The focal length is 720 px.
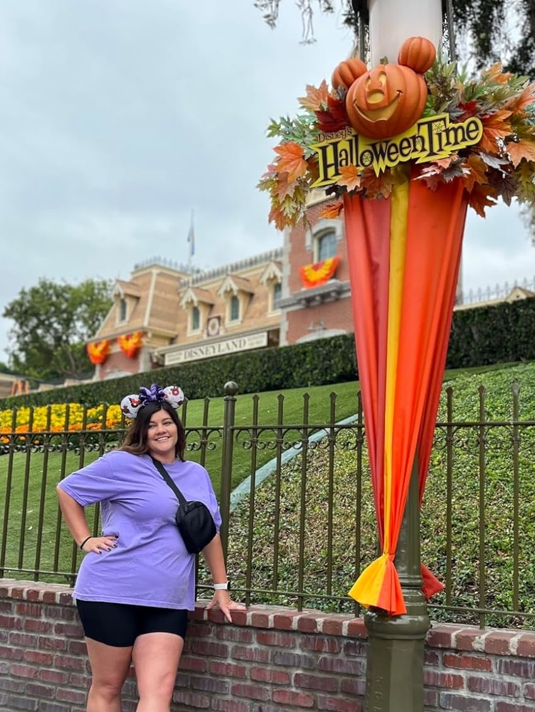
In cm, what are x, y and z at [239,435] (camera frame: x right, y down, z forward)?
(-17, 48, 431)

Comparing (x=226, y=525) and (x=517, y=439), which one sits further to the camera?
(x=226, y=525)

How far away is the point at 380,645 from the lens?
2874mm

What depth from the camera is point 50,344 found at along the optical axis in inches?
1998

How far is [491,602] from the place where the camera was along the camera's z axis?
405cm

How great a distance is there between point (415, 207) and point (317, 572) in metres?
2.55

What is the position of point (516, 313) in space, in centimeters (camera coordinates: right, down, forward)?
(477, -82, 1370)

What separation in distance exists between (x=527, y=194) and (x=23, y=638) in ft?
12.6

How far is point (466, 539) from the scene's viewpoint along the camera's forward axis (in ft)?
15.9

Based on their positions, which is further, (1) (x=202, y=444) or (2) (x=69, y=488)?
(1) (x=202, y=444)

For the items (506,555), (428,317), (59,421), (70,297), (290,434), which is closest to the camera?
(428,317)

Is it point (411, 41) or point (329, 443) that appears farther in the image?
point (329, 443)

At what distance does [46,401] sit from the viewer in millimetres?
23820

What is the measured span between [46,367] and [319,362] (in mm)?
39735

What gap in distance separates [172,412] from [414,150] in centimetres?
164

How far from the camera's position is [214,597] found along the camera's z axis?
3768 millimetres

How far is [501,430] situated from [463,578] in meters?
2.75

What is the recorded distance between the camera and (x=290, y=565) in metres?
4.76

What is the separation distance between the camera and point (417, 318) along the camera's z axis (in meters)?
3.04

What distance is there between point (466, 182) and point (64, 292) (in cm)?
4995

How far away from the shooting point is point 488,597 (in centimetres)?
408

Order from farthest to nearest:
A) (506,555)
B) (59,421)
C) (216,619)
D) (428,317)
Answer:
1. (59,421)
2. (506,555)
3. (216,619)
4. (428,317)

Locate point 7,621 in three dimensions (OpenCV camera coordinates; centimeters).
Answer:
(-165, 169, 450)
